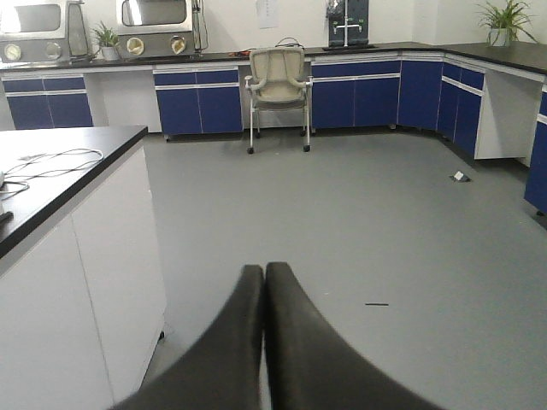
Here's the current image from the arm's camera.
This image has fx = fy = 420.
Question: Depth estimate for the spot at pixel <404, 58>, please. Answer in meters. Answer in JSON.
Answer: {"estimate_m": 3.717}

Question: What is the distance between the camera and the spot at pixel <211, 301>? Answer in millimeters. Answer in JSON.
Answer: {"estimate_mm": 1753}

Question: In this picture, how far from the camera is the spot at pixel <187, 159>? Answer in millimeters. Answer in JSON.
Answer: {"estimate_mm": 3590}

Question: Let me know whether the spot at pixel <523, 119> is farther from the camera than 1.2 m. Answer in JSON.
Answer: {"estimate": true}

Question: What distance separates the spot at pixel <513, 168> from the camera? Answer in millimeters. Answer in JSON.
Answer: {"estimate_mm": 2962}

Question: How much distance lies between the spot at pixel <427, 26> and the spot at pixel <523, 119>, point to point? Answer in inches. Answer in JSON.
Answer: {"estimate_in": 57.1}

